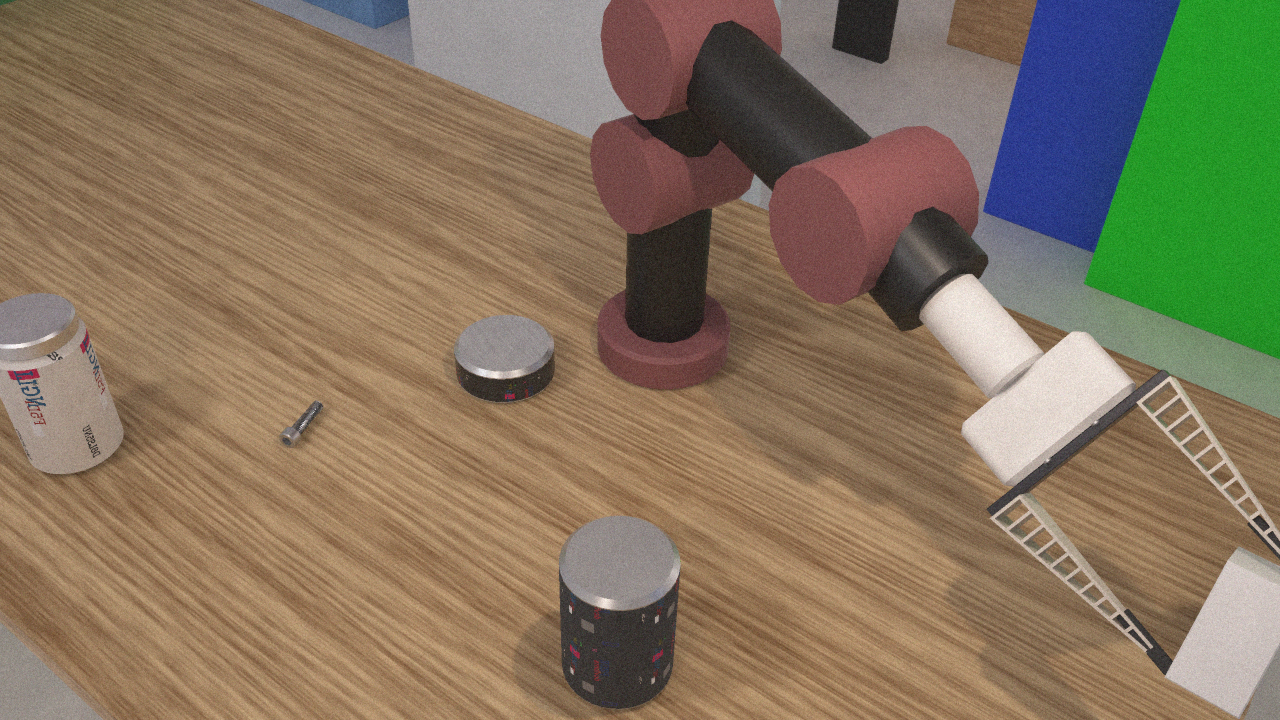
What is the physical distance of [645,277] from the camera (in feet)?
3.040

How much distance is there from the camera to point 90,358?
0.840 metres

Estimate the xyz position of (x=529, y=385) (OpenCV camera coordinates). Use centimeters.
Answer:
(-9.2, 2.1, 94.2)

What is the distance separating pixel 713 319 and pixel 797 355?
0.085 m

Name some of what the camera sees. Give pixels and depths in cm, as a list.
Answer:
- can (618, 610): 65.8 cm
- box (1232, 635): 56.1 cm

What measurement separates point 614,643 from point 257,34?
1134mm

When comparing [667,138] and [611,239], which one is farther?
[611,239]

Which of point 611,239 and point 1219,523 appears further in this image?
point 611,239

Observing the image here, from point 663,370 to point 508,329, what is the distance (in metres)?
0.139

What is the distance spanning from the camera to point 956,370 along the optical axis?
39.37 inches

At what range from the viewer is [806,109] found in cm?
72.2

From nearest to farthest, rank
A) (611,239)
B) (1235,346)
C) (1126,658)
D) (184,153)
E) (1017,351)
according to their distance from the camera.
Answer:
(1017,351), (1126,658), (611,239), (184,153), (1235,346)

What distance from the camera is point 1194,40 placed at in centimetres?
200.0

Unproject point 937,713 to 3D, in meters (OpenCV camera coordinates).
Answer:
(0.193, 0.229, 0.731)

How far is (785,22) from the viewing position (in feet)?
11.110

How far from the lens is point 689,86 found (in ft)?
2.541

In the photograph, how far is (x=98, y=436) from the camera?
2.839 ft

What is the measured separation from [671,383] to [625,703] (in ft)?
1.034
